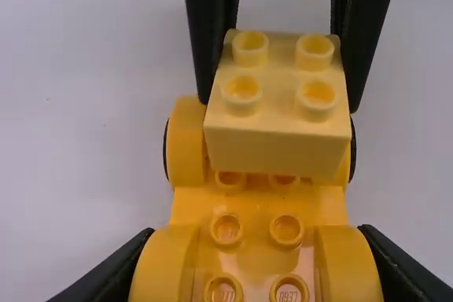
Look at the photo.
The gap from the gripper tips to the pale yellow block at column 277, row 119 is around 46 millimeters.
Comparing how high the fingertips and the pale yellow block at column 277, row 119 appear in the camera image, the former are lower.
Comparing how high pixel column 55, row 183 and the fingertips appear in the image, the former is higher.
